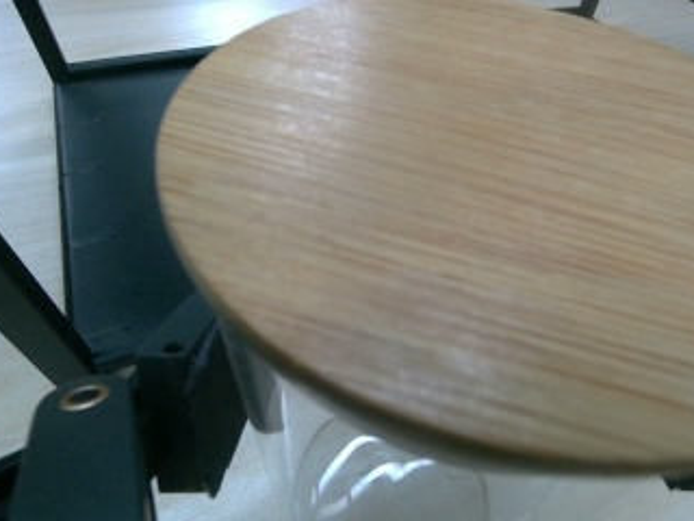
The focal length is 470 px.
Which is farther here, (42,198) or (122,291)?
(42,198)

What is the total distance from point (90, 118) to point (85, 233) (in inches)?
3.35

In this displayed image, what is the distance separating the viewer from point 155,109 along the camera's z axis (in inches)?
10.00

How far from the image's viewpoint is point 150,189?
0.212 meters

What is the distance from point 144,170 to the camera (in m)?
0.221

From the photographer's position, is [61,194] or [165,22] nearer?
[61,194]

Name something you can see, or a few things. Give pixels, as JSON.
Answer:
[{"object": "lid", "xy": [504, 218]}]

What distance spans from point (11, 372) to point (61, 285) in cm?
3.8

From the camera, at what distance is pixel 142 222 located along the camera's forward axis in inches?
7.82

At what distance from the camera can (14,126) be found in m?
0.258

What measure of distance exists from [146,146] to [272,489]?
170mm

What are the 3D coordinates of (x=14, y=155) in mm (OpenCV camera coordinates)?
(-164, -52, 243)

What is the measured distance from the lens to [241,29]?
35.4 cm

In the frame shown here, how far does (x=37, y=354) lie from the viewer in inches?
5.16

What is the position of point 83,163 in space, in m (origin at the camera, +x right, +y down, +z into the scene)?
(-0.120, -0.044, 0.221)

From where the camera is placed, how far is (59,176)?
0.217 m

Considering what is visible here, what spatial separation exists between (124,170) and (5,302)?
12.0 centimetres
